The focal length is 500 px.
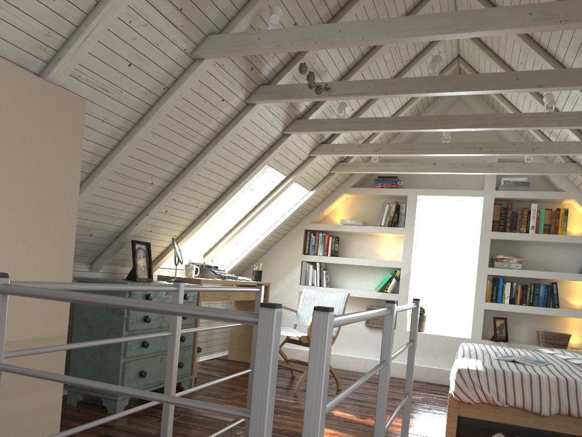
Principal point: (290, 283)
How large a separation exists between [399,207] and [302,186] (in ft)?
3.31

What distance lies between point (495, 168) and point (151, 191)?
2779mm

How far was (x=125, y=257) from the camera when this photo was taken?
3567 millimetres

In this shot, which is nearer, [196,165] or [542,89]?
[542,89]

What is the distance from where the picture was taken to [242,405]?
331 cm

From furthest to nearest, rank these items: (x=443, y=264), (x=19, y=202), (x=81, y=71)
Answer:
(x=443, y=264)
(x=81, y=71)
(x=19, y=202)

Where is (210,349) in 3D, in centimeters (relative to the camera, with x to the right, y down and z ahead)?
(-81, 65, 498)

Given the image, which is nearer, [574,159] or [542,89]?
[542,89]

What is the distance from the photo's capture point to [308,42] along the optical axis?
2.16m

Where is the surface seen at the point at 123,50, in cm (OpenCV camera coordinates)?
(-71, -98, 211)

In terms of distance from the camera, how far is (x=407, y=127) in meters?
3.19

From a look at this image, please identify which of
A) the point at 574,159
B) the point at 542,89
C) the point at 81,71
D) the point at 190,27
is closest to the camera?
the point at 81,71

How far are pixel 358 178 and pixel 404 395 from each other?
320 centimetres

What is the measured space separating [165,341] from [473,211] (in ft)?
10.9

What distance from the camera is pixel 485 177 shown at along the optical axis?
4840 millimetres

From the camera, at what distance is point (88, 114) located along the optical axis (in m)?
2.27

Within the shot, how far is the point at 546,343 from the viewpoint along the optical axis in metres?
4.44

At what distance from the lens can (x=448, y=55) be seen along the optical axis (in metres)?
4.16

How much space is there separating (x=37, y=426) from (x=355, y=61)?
2.84 meters

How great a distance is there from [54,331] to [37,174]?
63cm

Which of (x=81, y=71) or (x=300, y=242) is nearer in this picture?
(x=81, y=71)

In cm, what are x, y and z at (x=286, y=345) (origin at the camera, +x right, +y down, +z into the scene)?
(-5, 66, 530)

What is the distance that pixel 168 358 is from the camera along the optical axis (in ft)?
6.21
